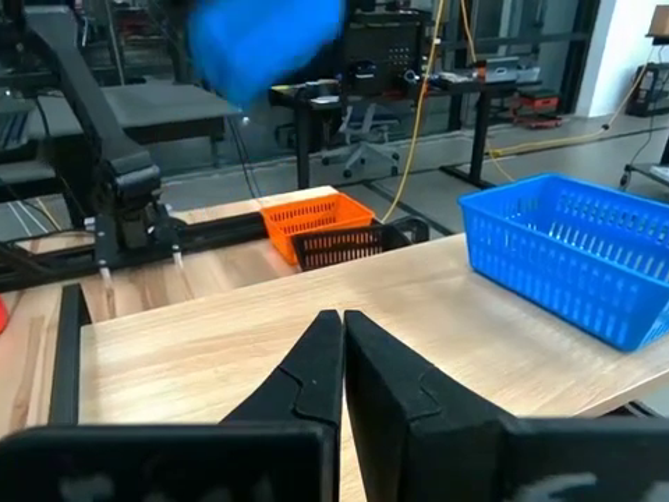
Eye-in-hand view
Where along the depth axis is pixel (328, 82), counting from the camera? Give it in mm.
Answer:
2780mm
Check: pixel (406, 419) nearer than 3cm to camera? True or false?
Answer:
false
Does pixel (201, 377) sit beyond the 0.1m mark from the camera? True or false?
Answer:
true
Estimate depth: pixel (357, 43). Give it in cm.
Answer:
249.2cm
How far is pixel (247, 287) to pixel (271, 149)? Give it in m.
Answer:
3.743m
